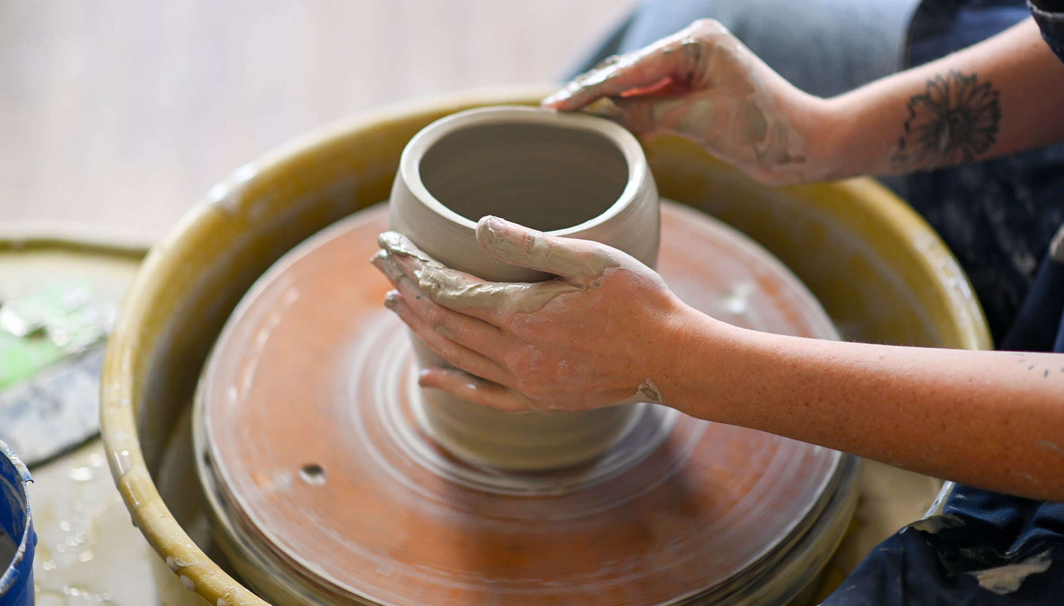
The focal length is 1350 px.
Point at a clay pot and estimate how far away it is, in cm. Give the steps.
Location: (542, 199)
Opposite edges: (517, 467), (523, 110)
Apparent size = √((523 − 517)² + (467 − 110)²) = 357 px
Actual size ≈ 18.3 cm
Distance from the camera = focal length × actual size / apparent size = 1350 × 18.3 / 357 = 69.2 cm
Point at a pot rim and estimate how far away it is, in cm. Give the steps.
Location: (530, 119)
Opposite edges: (402, 152), (645, 159)
Apparent size = √((645 − 402)² + (159 − 152)²) = 243 px
Actual size ≈ 12.1 cm
Distance from the camera = focal length × actual size / apparent size = 1350 × 12.1 / 243 = 67.2 cm
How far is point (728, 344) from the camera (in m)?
0.594
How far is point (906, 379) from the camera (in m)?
0.572
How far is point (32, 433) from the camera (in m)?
0.768
